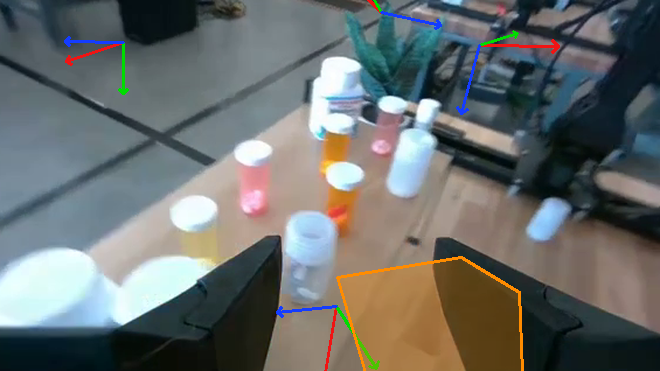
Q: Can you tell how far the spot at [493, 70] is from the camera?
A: 2.77 meters
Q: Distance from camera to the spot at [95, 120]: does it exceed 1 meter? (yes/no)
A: yes
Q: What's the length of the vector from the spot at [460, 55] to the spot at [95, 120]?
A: 2.39 meters
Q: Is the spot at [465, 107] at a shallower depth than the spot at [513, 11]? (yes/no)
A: no
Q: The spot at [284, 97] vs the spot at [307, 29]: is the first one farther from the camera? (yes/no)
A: no
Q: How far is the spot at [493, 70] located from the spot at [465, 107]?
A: 0.48 meters
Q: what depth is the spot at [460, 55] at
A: 2.67 meters
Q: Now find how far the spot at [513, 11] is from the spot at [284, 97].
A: 1.55 meters
